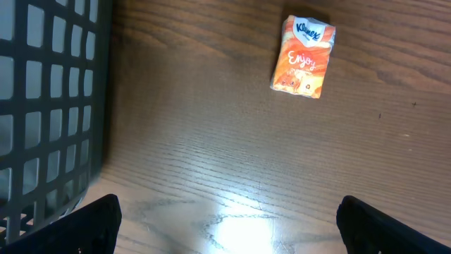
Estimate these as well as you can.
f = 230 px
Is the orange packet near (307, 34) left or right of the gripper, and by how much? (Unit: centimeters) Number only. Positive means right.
8.0
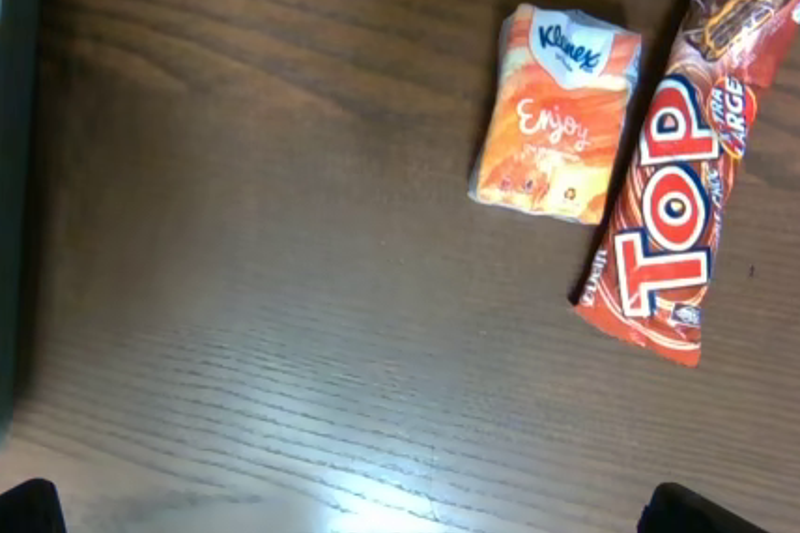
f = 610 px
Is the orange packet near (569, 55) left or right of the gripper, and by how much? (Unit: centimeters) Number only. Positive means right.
8.4
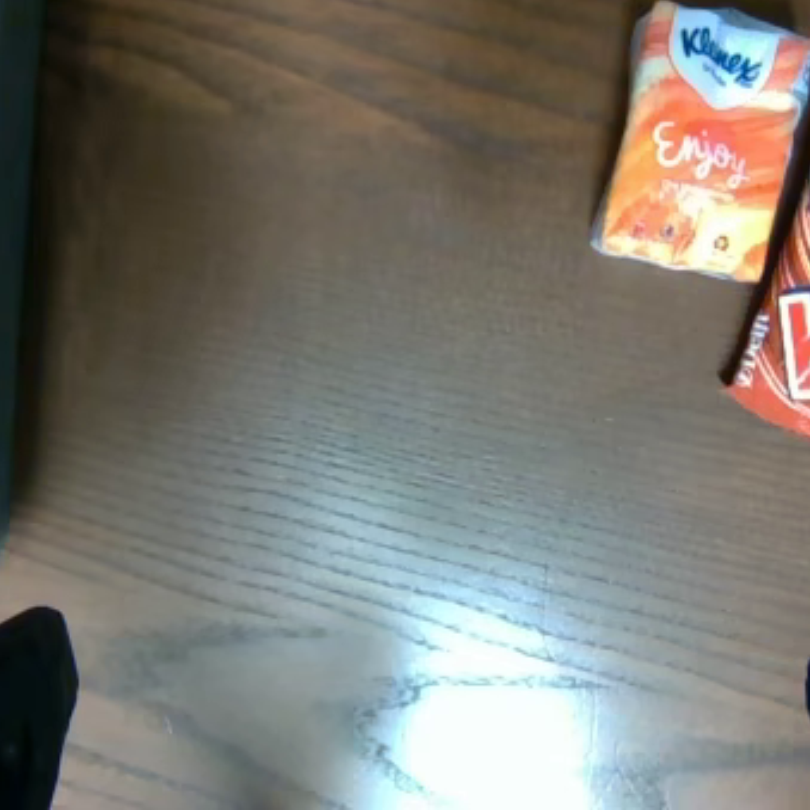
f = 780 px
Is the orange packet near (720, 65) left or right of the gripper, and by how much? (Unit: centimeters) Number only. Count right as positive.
8.2
